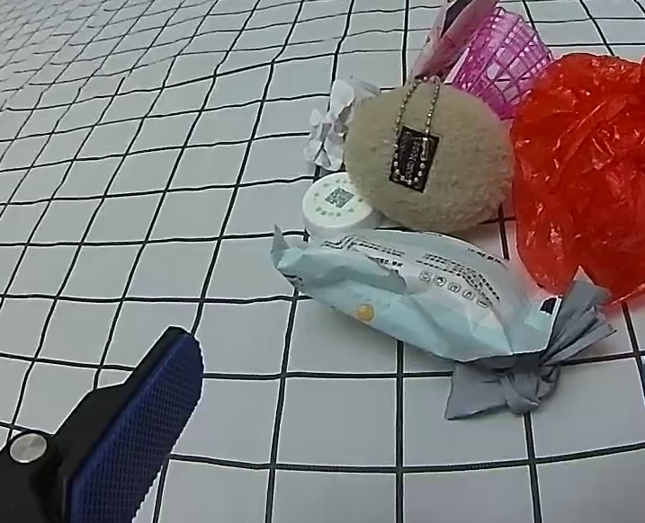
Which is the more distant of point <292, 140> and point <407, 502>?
point <292, 140>
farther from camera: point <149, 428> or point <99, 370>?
point <99, 370>
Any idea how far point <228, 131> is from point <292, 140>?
1.9 inches
